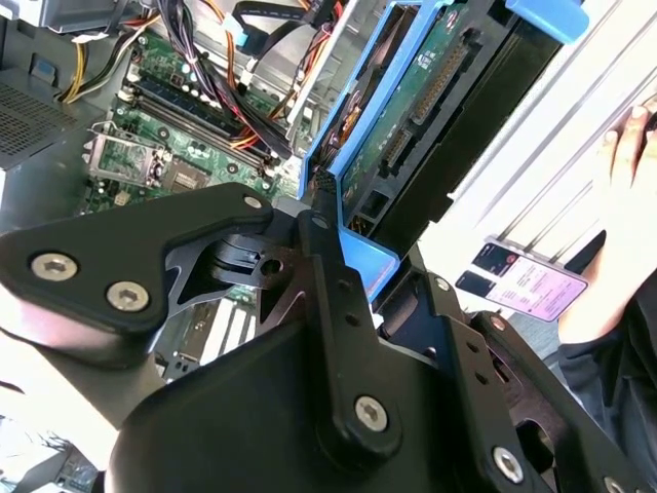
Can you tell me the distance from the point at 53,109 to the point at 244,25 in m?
0.253

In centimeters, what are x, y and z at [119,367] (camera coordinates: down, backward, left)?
(2.0, -6.5, 3.3)

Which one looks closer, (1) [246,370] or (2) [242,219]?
(1) [246,370]

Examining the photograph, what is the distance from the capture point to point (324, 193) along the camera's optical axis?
14.6cm

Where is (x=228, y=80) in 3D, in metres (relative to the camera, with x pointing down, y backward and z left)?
(-0.135, -0.335, 0.081)

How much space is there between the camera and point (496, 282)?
1.674 ft

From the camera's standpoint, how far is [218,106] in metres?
0.376

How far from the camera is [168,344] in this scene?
16.91 inches

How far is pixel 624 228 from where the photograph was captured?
448 millimetres

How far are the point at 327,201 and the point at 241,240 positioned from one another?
0.147 feet

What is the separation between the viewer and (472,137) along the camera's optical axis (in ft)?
0.377

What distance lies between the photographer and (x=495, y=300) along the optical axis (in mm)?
525

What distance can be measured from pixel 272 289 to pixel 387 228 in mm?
44

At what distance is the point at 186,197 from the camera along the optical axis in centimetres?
9.6

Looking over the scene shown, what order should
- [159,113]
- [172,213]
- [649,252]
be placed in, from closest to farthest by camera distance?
[172,213] < [159,113] < [649,252]

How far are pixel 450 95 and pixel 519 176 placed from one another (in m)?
0.376

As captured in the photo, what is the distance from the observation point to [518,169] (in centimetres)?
44.1

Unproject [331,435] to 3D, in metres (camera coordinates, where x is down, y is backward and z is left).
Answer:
(0.028, -0.060, -0.001)

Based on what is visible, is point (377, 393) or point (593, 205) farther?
point (593, 205)

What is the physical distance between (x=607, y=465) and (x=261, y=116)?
1.030 feet

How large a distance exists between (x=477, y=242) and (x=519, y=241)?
0.051 m

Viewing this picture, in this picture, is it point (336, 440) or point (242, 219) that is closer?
point (336, 440)

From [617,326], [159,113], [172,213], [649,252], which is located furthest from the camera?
[617,326]
